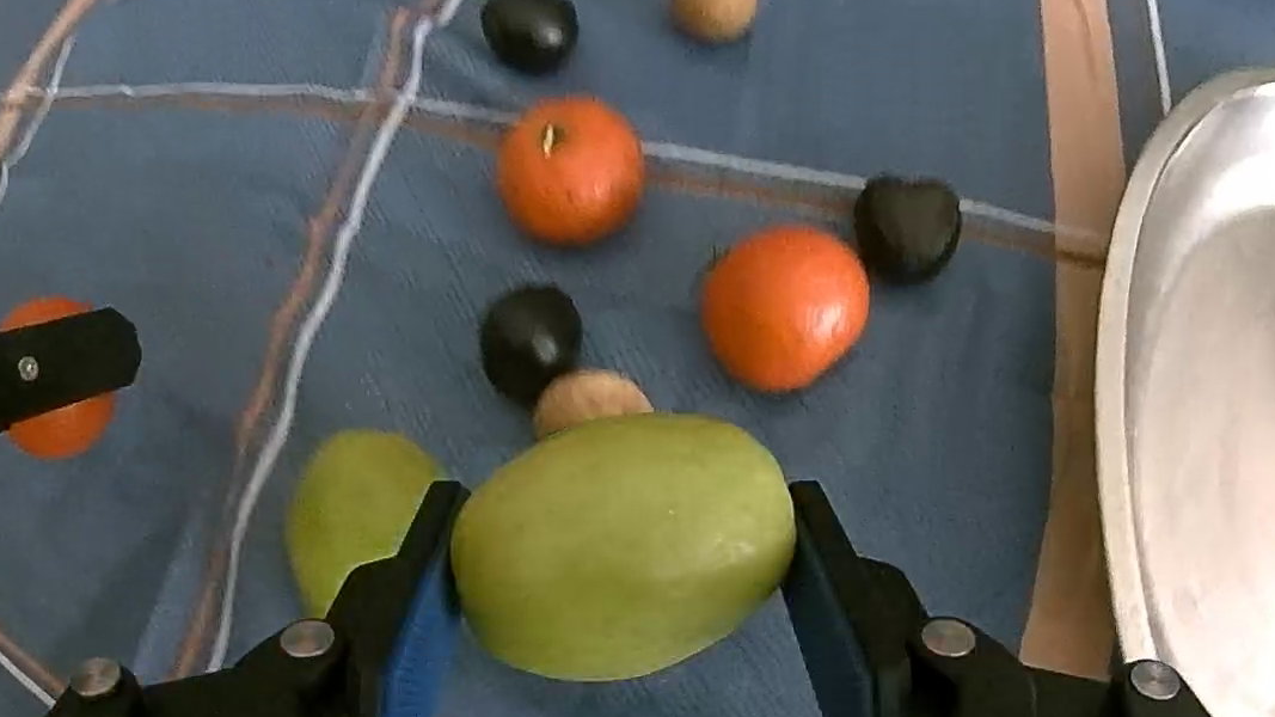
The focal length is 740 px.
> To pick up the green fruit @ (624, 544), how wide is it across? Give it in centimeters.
5.0cm
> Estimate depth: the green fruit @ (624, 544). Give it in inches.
3.8in
